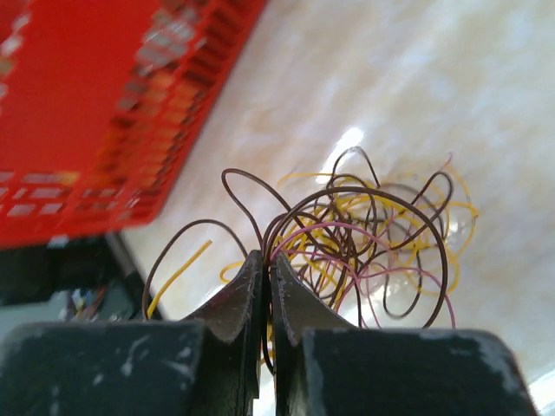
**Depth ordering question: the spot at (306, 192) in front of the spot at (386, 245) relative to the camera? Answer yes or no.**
No

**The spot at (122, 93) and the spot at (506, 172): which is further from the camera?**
The spot at (122, 93)

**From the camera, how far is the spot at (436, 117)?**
Around 25.0 cm

